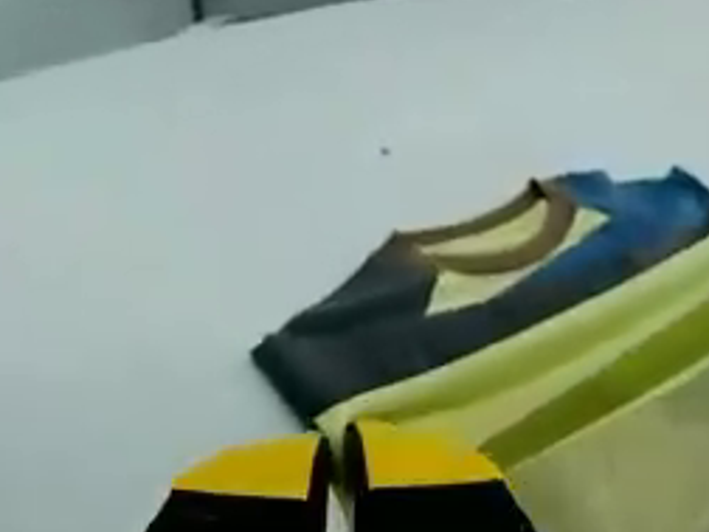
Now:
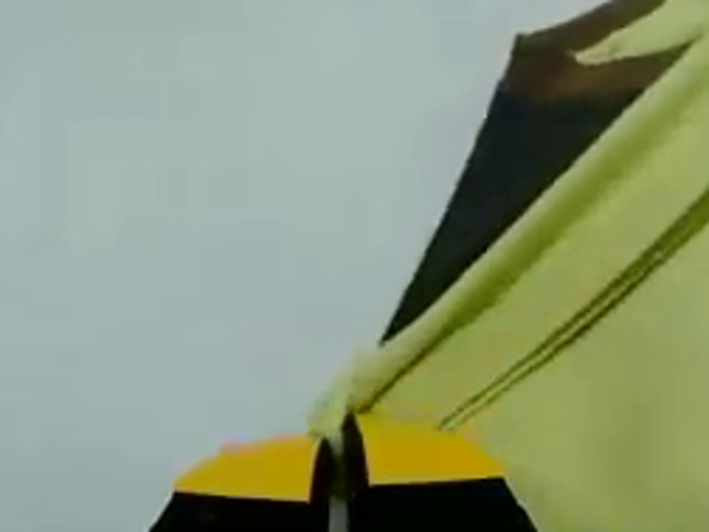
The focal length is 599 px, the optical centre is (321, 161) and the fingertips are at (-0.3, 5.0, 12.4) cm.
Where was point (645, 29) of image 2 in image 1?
[472, 241]
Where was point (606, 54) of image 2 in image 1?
[437, 251]
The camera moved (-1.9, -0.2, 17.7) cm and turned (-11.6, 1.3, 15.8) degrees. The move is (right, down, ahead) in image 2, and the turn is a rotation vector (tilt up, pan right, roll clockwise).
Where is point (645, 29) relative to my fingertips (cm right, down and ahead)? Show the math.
In image 1: (472, 241)
Lens distortion: too large to triangulate
Estimated depth ≈ 19.1 cm
Right of the camera ≈ 11.8 cm
Down from the camera ≈ -4.8 cm
From the fingertips = (right, down, depth) - fingertips = (11.8, -4.8, 19.1) - (-0.3, 5.0, 12.4) = (12.1, -9.8, 6.7) cm
Between the fingers? no
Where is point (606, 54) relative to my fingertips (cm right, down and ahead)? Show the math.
In image 1: (437, 251)
Lens distortion: too large to triangulate
Estimated depth ≈ 18.7 cm
Right of the camera ≈ 9.8 cm
Down from the camera ≈ -3.7 cm
From the fingertips = (right, down, depth) - fingertips = (9.8, -3.7, 18.7) - (-0.3, 5.0, 12.4) = (10.1, -8.7, 6.3) cm
Between the fingers? no
